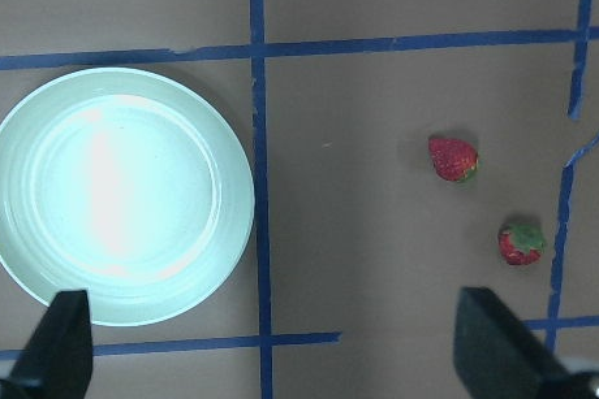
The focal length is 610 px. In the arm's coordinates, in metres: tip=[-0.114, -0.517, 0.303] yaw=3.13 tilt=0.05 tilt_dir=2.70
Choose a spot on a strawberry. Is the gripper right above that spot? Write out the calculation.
Strawberry: pixel (453, 156)
Where the gripper would land: (234, 118)
Error right in the picture ≈ 0.157 m
Error up in the picture ≈ -0.028 m
Picture right, in the arm's axes = (cos(yaw), sin(yaw)) = (cos(3.13), sin(3.13)) = (-1.000, 0.012)
Picture up, in the arm's axes = (-sin(yaw), cos(yaw)) = (-0.012, -1.000)
Move = error right × picture right + error up × picture up = 0.157 × (-1.000, 0.012) + (-0.028) × (-0.012, -1.000) = (-0.157, 0.030) m
Goal = tip + move = (-0.114, -0.517) + (-0.157, 0.030) = (-0.271, -0.487) m
Length of the move = √((-0.157)² + 0.030²) = 0.160 m
Lined up (within 0.02 m)? 0.160 ≥ 0.02, so no
